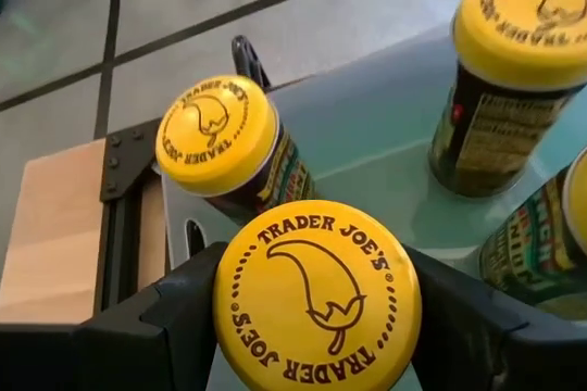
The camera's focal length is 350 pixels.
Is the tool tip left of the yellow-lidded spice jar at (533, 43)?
Yes.
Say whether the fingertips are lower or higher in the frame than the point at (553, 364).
Higher.
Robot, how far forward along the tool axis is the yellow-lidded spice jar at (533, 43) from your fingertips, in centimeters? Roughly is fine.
2
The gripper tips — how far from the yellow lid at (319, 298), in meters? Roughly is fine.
0.03
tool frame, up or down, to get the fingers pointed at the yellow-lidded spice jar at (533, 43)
up
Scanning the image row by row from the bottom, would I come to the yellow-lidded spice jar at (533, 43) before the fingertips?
No.
